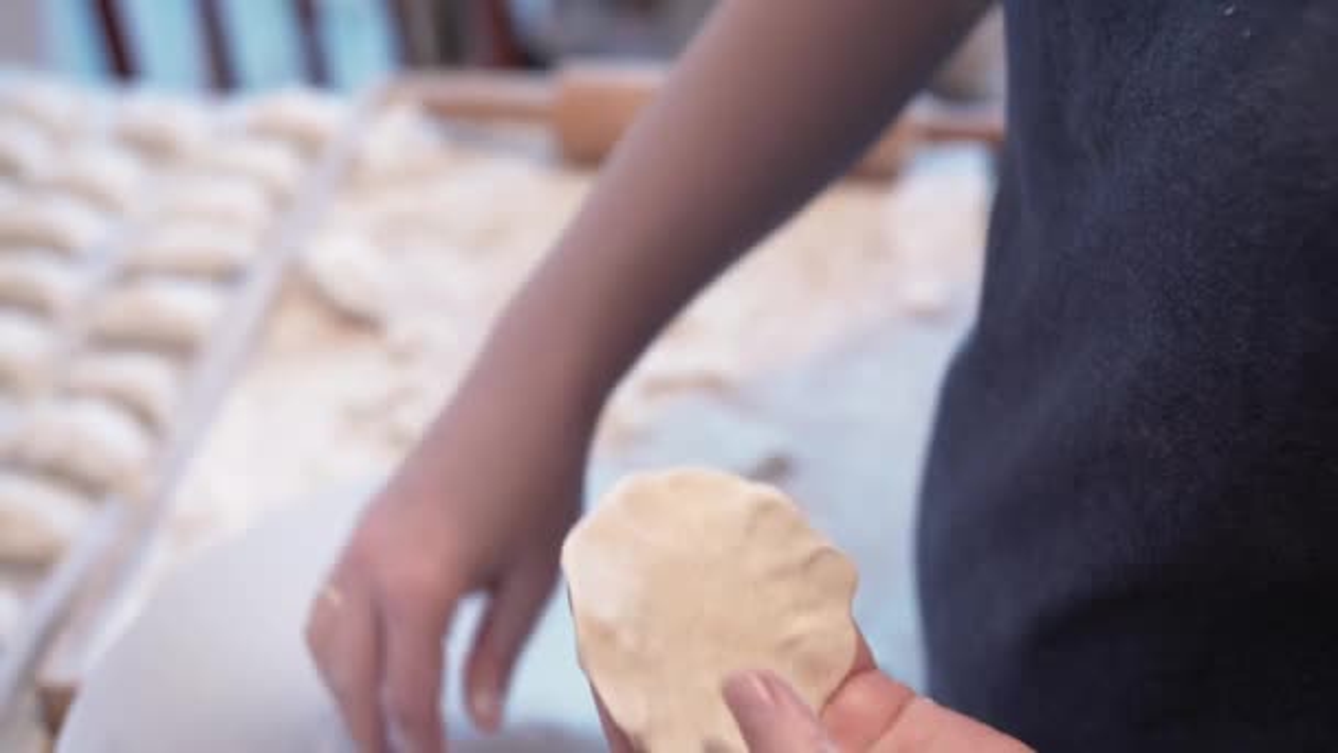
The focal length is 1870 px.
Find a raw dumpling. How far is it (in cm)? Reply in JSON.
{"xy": [86, 445], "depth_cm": 107.1}
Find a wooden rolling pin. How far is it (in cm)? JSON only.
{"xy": [626, 89], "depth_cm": 129.5}
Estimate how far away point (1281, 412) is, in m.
0.671
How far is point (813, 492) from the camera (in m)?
1.096
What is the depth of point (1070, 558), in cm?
75.2
